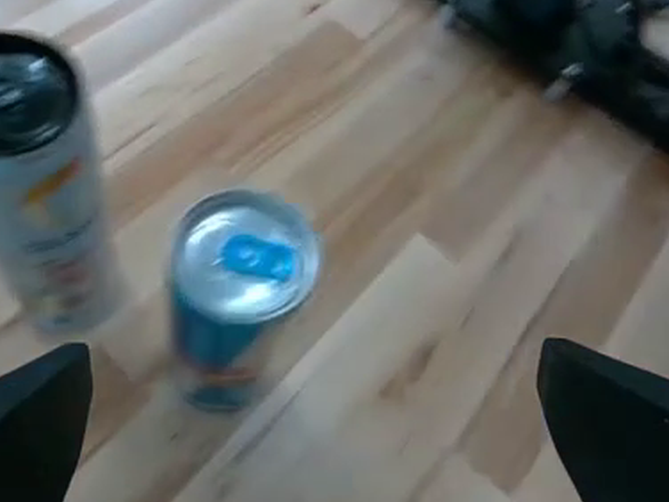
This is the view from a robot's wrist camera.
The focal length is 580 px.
- Where in the image can you see the short blue can?
- (241, 303)
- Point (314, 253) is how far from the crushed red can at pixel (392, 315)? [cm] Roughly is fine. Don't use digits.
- No crushed red can visible
- Find the distance between point (321, 404) and the camera. [cm] Roughly is fine. Don't use digits.
- Thirty-two centimetres
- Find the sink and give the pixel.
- Not in view
